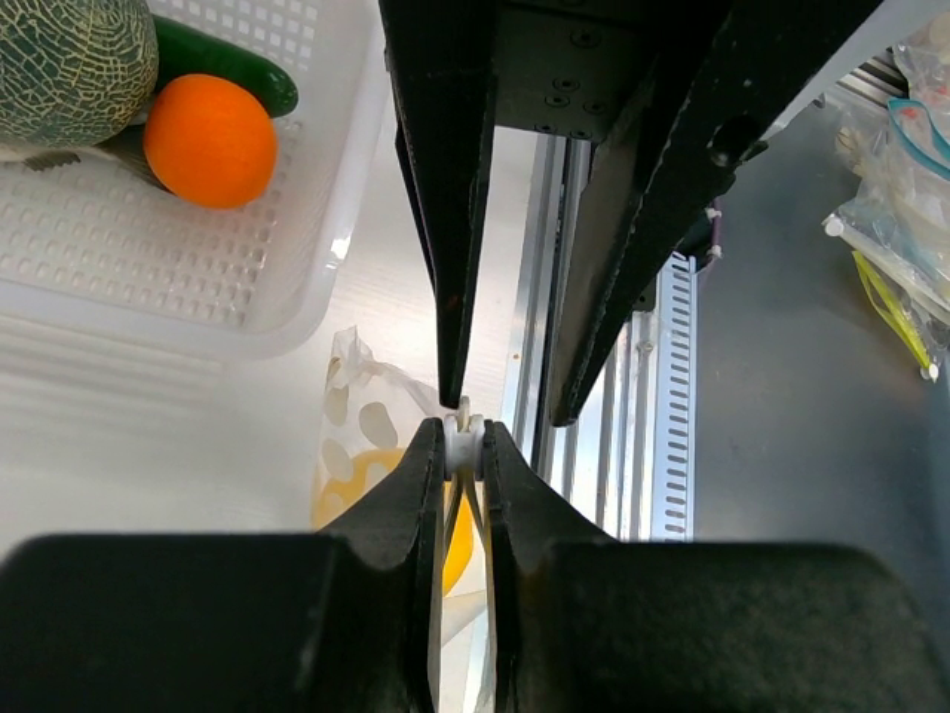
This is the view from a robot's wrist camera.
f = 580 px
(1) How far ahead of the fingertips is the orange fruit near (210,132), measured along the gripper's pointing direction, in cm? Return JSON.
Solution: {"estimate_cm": 22.8}
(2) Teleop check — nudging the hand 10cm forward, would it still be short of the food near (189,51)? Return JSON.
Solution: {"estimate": true}
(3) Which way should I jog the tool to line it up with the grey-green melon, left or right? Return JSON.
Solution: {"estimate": "left"}
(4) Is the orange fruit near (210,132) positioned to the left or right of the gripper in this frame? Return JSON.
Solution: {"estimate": "left"}
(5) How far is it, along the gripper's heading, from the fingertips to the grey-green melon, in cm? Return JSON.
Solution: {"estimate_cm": 20.6}
